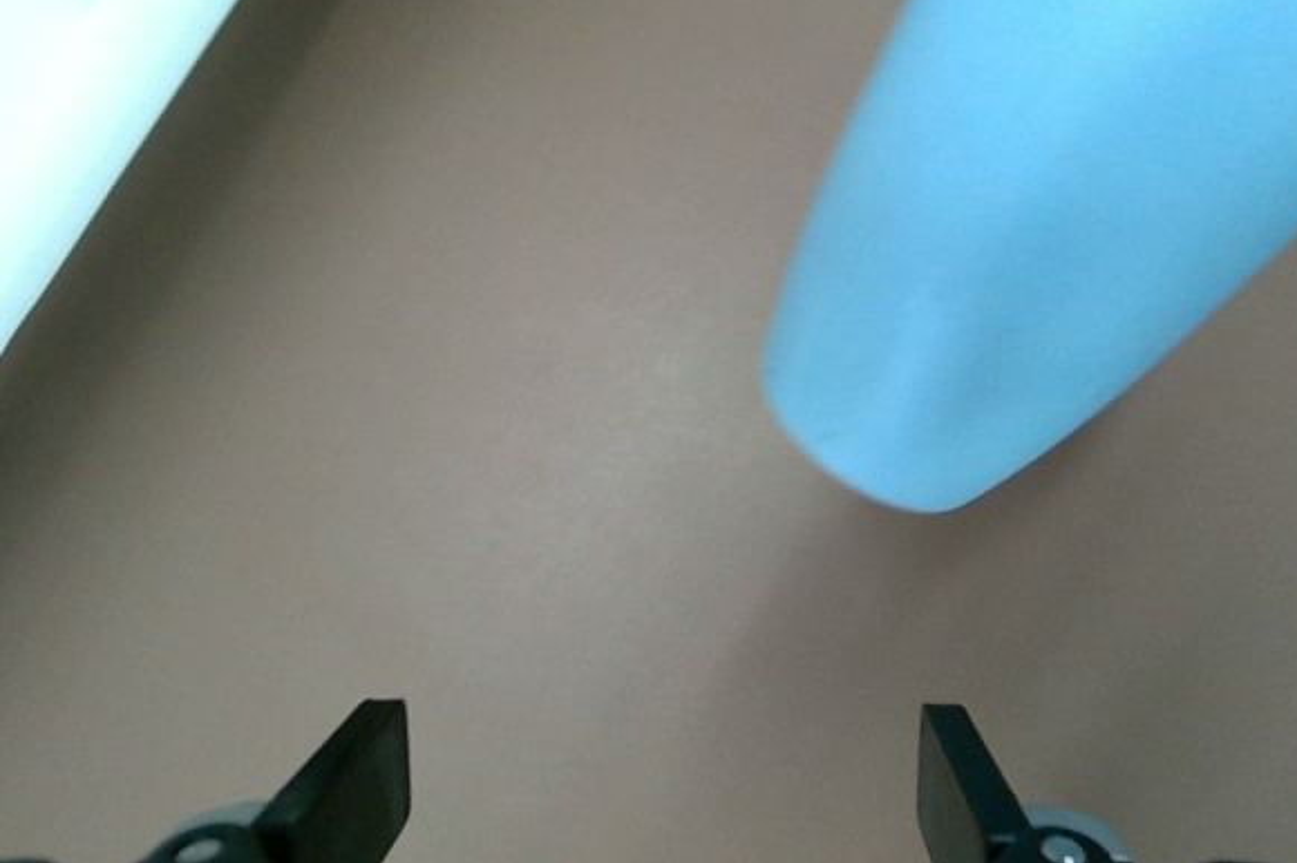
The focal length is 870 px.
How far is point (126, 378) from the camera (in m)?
0.483
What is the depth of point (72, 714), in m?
0.474
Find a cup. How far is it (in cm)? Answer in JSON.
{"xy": [1052, 182], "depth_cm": 18.7}
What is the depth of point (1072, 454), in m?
0.446
